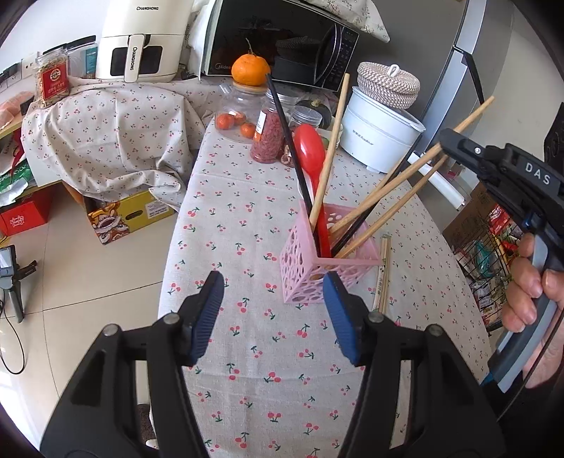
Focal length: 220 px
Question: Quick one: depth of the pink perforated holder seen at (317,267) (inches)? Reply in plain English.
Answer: The distance between the lens and the pink perforated holder seen at (317,267) is 7.3 inches.

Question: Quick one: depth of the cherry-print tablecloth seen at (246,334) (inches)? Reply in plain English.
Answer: The distance between the lens and the cherry-print tablecloth seen at (246,334) is 8.1 inches.

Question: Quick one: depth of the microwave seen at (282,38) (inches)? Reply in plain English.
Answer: The distance between the lens and the microwave seen at (282,38) is 16.2 inches.

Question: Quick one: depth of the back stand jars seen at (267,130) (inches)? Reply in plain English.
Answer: The distance between the lens and the back stand jars seen at (267,130) is 14.5 inches.

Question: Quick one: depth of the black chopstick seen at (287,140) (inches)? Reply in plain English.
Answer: The distance between the lens and the black chopstick seen at (287,140) is 6.7 inches.

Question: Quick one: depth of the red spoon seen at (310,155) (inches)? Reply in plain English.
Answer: The distance between the lens and the red spoon seen at (310,155) is 7.0 inches.

